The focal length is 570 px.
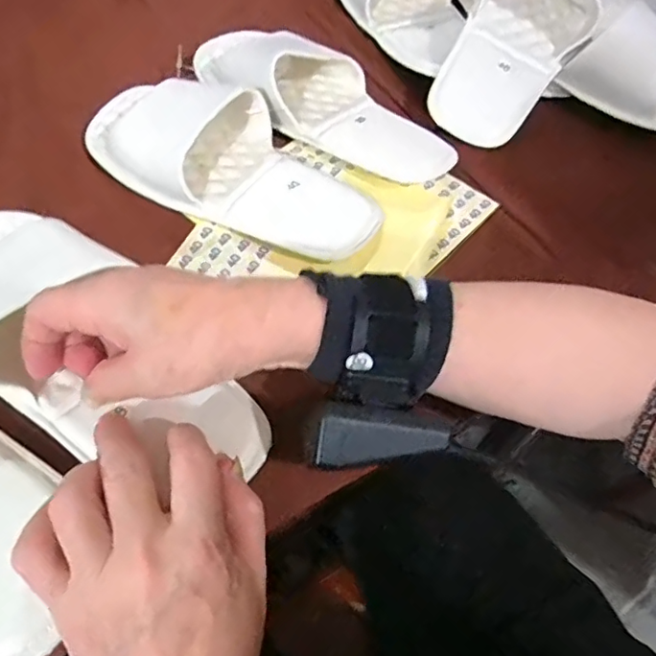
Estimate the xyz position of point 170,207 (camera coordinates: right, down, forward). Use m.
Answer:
(-0.110, -0.084, 0.397)

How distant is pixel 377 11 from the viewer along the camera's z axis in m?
0.58

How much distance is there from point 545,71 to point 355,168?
207 mm

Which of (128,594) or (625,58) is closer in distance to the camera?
(128,594)

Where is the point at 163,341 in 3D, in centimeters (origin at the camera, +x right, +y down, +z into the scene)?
(-7.3, 0.6, 25.2)

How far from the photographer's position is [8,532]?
0.26 m

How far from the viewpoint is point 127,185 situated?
0.40 metres

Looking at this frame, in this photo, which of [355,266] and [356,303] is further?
[355,266]

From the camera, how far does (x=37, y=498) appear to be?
0.27 meters

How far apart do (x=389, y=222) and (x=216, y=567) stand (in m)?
0.25

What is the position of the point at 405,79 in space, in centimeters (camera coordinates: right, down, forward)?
(6.9, -22.3, 50.8)

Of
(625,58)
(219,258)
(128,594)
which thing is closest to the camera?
(128,594)

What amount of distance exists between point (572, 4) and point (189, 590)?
585 mm

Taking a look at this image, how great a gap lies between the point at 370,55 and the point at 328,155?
0.17m

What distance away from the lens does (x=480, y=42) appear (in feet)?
1.62

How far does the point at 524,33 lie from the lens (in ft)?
1.64

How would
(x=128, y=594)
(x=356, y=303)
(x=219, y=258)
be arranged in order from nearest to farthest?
1. (x=128, y=594)
2. (x=356, y=303)
3. (x=219, y=258)

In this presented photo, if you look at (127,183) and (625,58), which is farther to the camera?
(625,58)

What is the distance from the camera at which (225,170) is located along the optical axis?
16.17 inches

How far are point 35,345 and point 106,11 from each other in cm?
40.5

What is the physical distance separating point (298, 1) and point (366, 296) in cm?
47.0

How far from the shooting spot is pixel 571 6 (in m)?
0.53

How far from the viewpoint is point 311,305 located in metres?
0.26
